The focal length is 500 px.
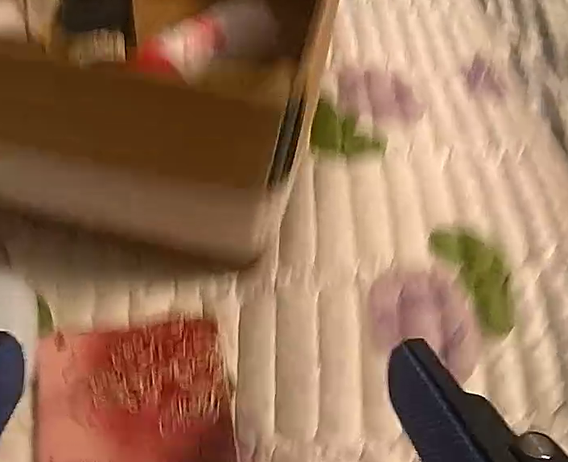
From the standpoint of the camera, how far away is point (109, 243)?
194mm

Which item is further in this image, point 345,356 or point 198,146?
point 345,356

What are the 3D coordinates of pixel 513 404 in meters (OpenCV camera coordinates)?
(0.083, 0.061, 0.155)

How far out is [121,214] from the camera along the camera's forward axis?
15.4 cm

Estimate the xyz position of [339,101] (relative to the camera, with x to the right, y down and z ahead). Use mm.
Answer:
(28, -62, 236)

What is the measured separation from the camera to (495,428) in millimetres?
79

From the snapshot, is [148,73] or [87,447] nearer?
[148,73]

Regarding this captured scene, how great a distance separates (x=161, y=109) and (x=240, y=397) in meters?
0.10

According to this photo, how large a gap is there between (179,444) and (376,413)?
2.63 inches

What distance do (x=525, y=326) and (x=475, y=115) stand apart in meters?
0.12

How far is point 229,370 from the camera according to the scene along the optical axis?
0.562 ft

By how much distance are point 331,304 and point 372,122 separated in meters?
0.09

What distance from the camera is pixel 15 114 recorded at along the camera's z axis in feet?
0.37

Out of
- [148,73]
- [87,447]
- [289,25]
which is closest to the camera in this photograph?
[148,73]

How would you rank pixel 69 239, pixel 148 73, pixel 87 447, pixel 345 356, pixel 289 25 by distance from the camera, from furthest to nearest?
1. pixel 289 25
2. pixel 69 239
3. pixel 345 356
4. pixel 87 447
5. pixel 148 73

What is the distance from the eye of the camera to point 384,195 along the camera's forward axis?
20.7 cm

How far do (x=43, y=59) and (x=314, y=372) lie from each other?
131 millimetres

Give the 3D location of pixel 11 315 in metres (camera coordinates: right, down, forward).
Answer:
(-0.096, 0.032, 0.156)

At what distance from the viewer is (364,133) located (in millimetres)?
225

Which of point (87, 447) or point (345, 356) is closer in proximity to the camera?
point (87, 447)

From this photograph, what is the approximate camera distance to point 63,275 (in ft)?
0.61

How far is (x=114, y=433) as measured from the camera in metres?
0.15

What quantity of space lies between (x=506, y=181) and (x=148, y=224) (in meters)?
0.16
